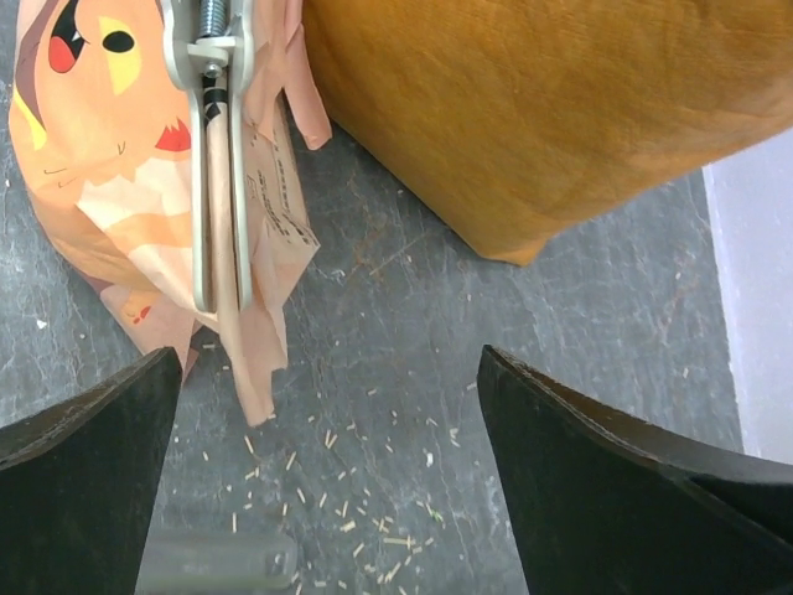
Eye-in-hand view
Lining my fingers up with the clip takes a sideways move of 0.029 m left.
Horizontally, the paper bag @ <98, 114> is offset from the gripper to the left.
Along the tool axis, the paper bag @ <98, 114> sits beyond the tool tip by 0.098 m.
Counting only the direction the gripper points, the clip is ahead of the jaw tips by 0.051 m.
